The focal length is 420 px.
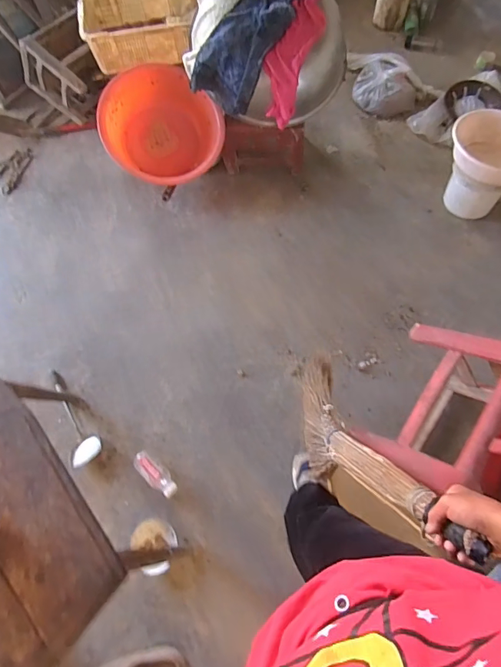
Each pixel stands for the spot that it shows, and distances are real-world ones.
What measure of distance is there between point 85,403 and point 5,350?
0.361 metres

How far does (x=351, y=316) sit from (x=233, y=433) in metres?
0.563

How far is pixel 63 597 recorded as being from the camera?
65.4 centimetres

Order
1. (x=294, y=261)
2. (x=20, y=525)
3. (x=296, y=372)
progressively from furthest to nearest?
(x=294, y=261), (x=296, y=372), (x=20, y=525)

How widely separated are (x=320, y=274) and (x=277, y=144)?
52.5 cm

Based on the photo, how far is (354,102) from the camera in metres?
1.838

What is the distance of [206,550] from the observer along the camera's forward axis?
1.240 metres

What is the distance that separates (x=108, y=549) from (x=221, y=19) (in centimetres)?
147.2

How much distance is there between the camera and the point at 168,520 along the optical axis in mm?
1263

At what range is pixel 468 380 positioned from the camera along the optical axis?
1.234 metres

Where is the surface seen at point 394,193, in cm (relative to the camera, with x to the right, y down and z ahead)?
(58.1, -56.9, 164.3)

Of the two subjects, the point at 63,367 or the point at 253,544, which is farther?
the point at 63,367

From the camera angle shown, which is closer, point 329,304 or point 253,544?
point 253,544

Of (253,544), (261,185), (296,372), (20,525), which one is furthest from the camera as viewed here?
(261,185)

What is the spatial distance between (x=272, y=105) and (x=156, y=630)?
5.193ft

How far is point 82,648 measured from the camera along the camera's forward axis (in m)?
1.147

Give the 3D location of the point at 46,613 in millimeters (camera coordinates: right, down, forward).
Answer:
(-286, 389, 646)

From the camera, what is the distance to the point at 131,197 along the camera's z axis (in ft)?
5.598

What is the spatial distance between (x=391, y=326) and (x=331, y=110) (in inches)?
39.75

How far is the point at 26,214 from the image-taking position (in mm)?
1707

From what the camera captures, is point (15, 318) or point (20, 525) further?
point (15, 318)

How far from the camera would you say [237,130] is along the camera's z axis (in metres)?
1.525

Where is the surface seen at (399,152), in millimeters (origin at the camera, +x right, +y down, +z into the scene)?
(628, -769, 1704)
